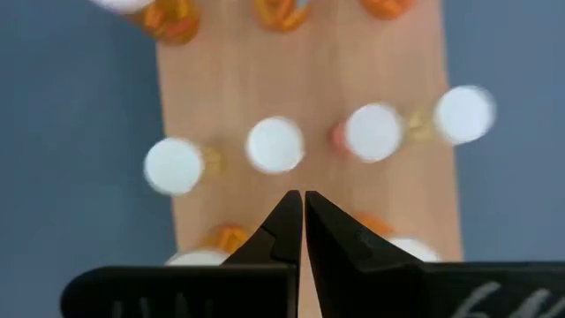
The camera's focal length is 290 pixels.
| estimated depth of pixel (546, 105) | 23 centimetres. |
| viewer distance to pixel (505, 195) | 24 centimetres. |
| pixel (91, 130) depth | 25 centimetres. |
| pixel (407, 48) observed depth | 20 centimetres. |
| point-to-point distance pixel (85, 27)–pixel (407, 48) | 26 centimetres. |
